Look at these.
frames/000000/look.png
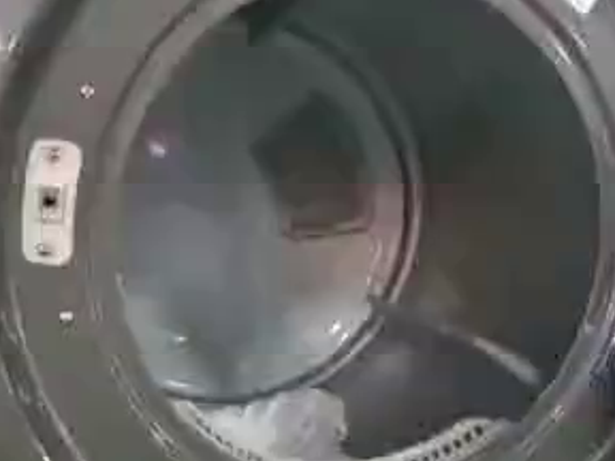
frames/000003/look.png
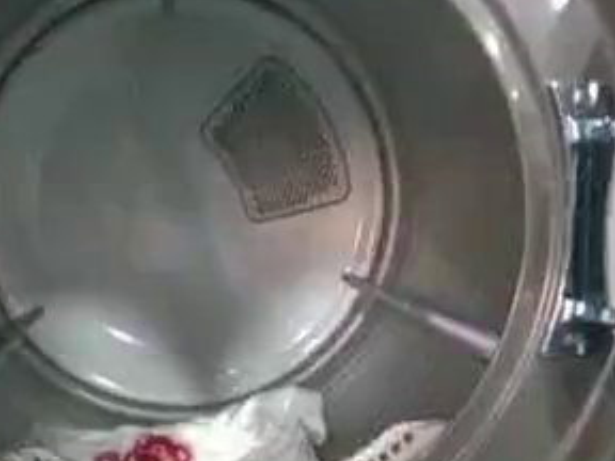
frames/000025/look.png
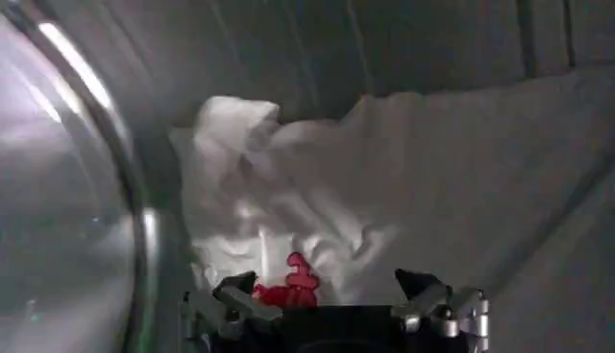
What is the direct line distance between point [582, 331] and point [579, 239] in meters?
0.067 meters
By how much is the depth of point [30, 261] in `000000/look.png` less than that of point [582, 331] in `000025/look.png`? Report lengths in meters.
0.049 meters
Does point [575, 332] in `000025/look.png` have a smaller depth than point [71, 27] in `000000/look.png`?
no
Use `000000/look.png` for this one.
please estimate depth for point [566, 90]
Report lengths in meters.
0.231 meters
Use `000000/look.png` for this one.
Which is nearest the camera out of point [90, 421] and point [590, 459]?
point [90, 421]
